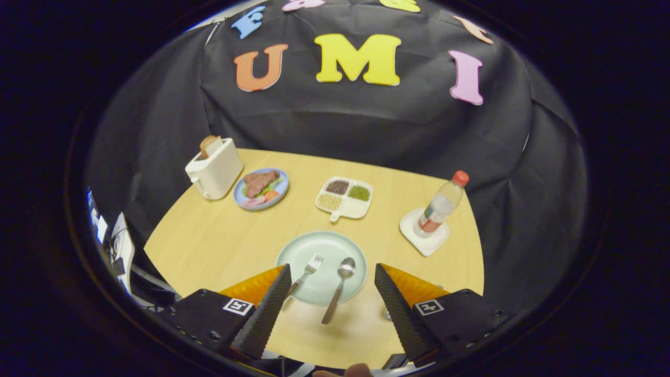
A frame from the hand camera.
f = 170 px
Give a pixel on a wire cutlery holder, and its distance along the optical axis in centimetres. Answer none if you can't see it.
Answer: none
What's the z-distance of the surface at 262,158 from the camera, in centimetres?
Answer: The z-distance from the camera to the surface at 262,158 is 67.1 cm.
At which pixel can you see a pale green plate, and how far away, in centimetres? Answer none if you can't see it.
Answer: 306,250, 35.0 cm
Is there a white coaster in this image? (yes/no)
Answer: yes
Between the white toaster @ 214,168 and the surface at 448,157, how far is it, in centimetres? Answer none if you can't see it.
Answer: The straight-line distance between the surface at 448,157 and the white toaster @ 214,168 is 93.2 cm.
